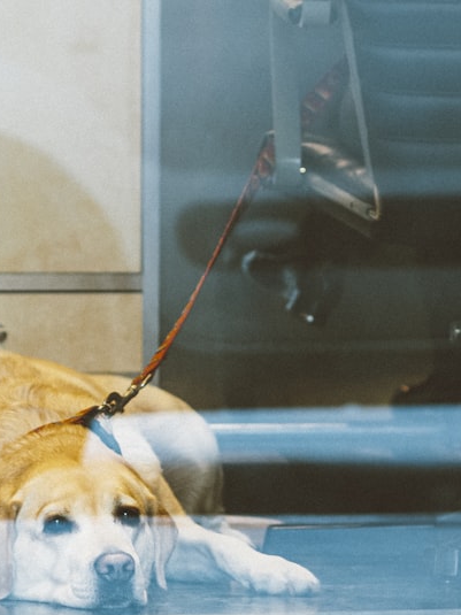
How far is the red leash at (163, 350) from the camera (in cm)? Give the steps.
Edges: (272, 132), (37, 432)
Real size ≈ 47.2 cm
Apparent size = √((272 - 37)² + (432 - 132)²) = 381 px
Focal length ≈ 3450 px
Depth = focal length · real size / apparent size = 3450 · 47.2 / 381 = 427.4 cm
